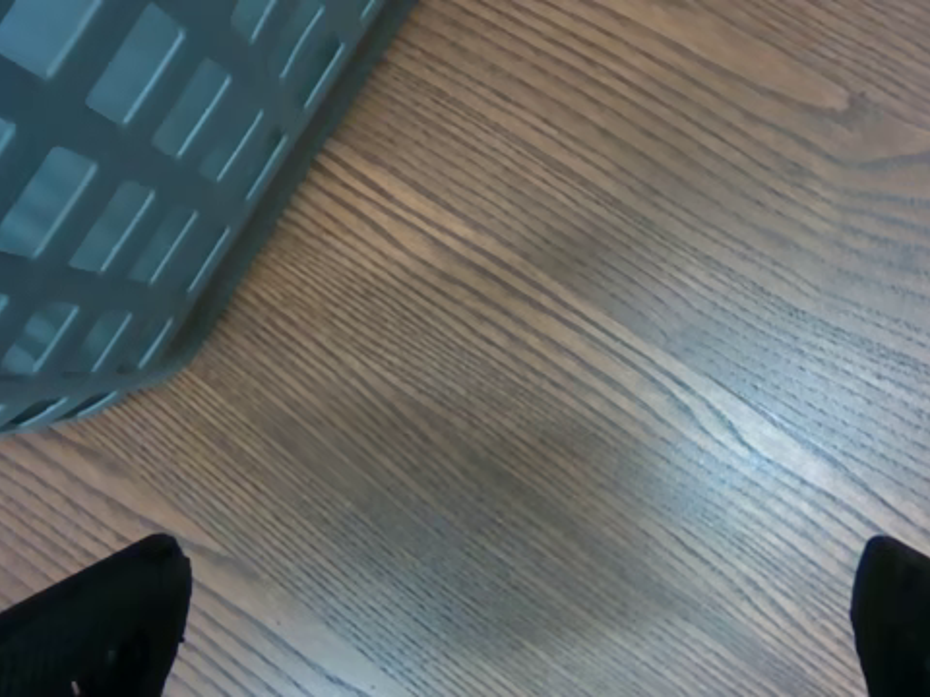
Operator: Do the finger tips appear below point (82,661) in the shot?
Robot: no
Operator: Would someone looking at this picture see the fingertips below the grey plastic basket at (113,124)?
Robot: yes
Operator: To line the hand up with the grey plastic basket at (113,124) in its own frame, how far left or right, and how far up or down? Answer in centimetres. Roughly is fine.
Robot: left: 9 centimetres, then up: 6 centimetres
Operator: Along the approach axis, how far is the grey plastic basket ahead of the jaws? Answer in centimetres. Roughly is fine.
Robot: about 8 centimetres
